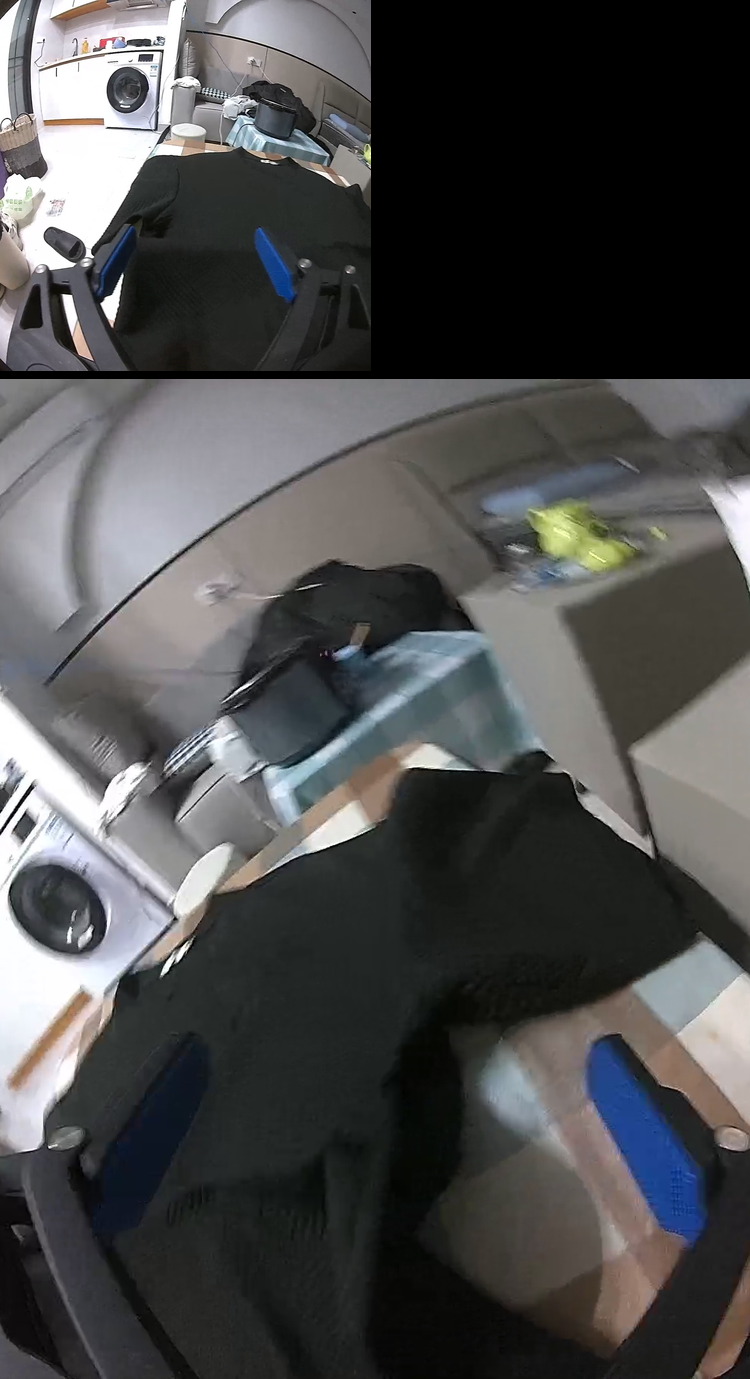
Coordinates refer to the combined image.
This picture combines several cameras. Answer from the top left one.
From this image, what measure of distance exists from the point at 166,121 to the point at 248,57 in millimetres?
1661

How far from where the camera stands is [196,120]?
1.813 metres

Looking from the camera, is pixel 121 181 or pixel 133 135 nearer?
pixel 121 181

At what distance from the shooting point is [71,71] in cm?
184.5

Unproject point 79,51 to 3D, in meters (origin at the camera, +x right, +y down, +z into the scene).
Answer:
(-1.841, -2.234, 1.912)

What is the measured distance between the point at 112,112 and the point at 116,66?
2.040 ft

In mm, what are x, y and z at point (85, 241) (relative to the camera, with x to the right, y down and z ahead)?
(-583, 329, 877)

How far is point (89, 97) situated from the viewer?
6.473 feet

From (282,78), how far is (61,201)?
3.236 metres

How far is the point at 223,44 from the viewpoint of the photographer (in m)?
2.009

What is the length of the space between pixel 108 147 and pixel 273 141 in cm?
189.0

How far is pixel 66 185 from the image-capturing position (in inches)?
50.97

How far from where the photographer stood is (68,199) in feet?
3.787

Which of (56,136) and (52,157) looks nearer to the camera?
(52,157)

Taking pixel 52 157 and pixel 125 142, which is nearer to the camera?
pixel 52 157

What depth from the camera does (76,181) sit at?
53.94 inches

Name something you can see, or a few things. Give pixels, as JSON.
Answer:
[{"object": "neckline", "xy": [269, 161]}, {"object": "checked table", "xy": [195, 146]}]

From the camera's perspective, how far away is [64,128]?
2336 millimetres
